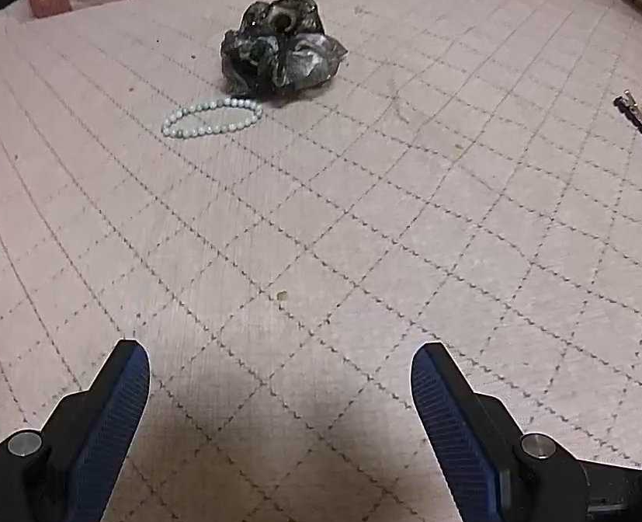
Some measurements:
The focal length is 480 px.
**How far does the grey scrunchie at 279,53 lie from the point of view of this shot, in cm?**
31.3

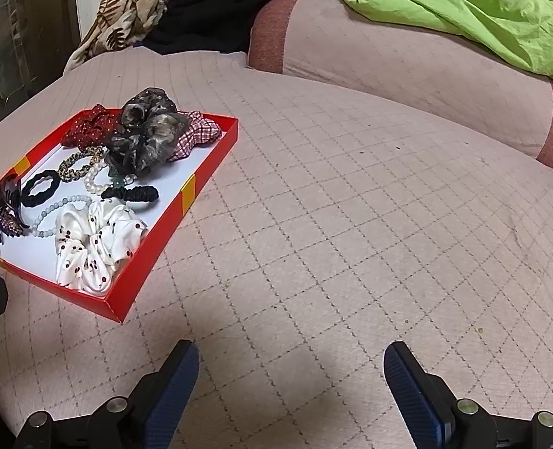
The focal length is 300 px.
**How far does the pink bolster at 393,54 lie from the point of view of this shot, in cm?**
51.5

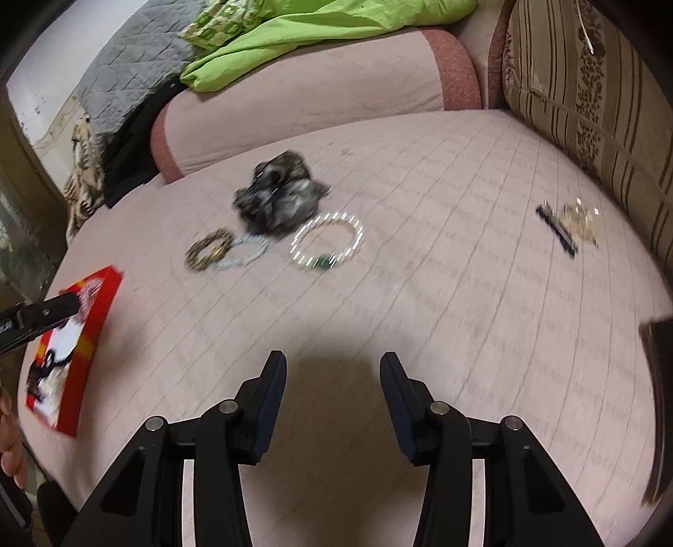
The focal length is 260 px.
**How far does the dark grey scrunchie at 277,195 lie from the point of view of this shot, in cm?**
23.3

